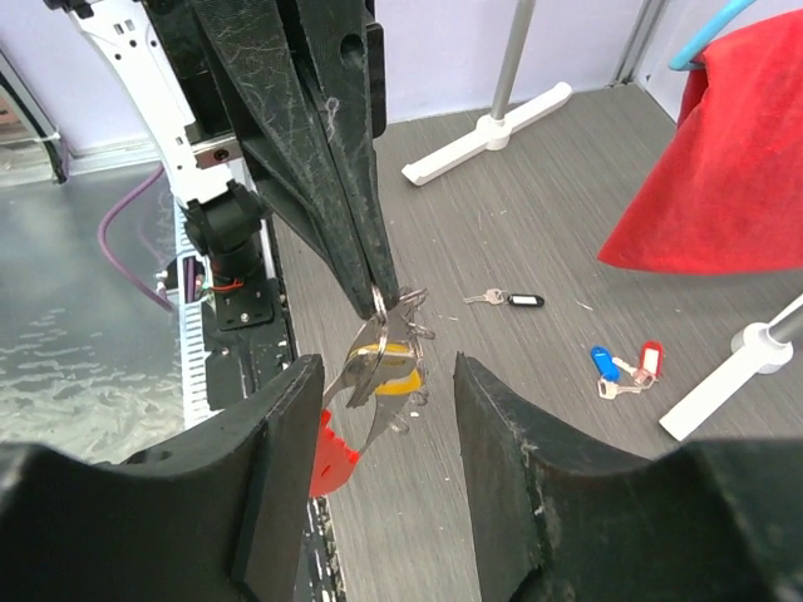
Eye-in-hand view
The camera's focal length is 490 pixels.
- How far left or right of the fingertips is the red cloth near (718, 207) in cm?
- 29.8 cm to the right
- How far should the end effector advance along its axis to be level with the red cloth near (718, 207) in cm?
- 27.4 cm
